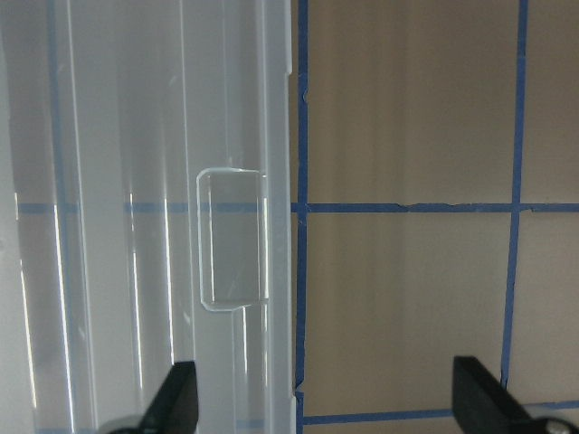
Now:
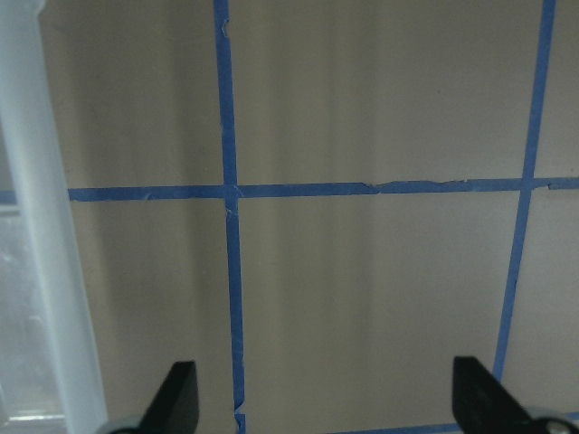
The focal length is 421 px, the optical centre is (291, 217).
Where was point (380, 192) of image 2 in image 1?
[409, 210]
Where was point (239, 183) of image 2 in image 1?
[308, 202]
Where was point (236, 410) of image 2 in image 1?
[296, 388]
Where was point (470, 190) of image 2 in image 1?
[475, 211]
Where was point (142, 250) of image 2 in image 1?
[235, 250]
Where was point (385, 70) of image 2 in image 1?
[412, 125]
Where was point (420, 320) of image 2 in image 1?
[441, 314]
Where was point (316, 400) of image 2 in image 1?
[360, 381]
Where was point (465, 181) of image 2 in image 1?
[470, 204]
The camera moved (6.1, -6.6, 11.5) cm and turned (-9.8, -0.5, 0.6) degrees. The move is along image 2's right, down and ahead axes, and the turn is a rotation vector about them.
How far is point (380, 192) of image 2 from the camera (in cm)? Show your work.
Same point in image 1: (409, 210)
Lens distortion: small
Corrected for the turn = (409, 210) rotated by (9.8, 0.5, -0.6) degrees = (415, 136)
Disparity in y = 136 - 192 = -56 px
Pixels from centre = 136 - 217 = -81 px
Depth = (focal length × move down - pixels from centre × move ahead) / disparity = (421 × (-6.6) - (-81) × 11.5) / (-56) = (-2778.6 - (-931.5)) / (-56) = -1847.1 / (-56) = 33.0 cm
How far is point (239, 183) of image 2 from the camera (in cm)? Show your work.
Same point in image 1: (308, 202)
Lens distortion: small
Corrected for the turn = (308, 202) rotated by (9.8, 0.5, -0.6) degrees = (312, 129)
Disparity in x = 312 - 239 = 73 px
Pixels from centre = 312 - 291 = 21 px
Depth = (focal length × move right - pixels from centre × move ahead) / disparity = (421 × 6.1 - 21 × 11.5) / 73 = (2568.1 - 241.5) / 73 = 2326.6 / 73 = 31.9 cm
